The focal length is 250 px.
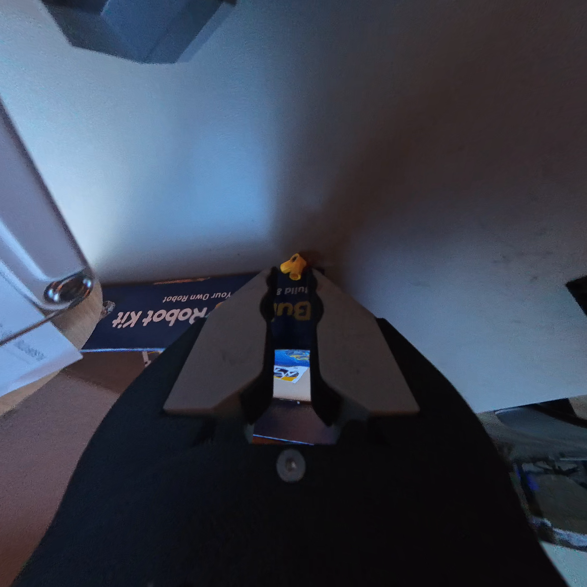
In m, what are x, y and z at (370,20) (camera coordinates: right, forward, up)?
(0.023, 0.073, 0.081)

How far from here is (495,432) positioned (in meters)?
3.027

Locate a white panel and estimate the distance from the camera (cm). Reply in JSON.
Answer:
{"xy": [349, 142], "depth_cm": 10.0}

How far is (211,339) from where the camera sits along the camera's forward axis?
85 millimetres

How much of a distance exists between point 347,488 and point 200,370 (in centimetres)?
4.9

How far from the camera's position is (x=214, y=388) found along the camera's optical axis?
0.226 ft

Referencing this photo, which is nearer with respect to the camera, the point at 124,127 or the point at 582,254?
the point at 124,127

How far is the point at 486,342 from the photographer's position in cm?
20.7

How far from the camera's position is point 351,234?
13.6 cm

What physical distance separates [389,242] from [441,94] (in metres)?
0.066

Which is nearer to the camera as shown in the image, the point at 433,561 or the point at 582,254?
the point at 433,561

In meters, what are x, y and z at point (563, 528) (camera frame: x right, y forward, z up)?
(2.093, 1.907, -1.821)

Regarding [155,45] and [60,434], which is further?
[60,434]

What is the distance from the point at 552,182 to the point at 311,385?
0.424 ft

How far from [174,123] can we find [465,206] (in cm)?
13.4

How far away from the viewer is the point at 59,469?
24.0cm

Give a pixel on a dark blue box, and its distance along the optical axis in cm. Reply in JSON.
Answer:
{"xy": [152, 312], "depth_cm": 17.2}

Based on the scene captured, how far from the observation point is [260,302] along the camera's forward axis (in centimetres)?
10.2

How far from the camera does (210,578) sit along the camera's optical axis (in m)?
0.037
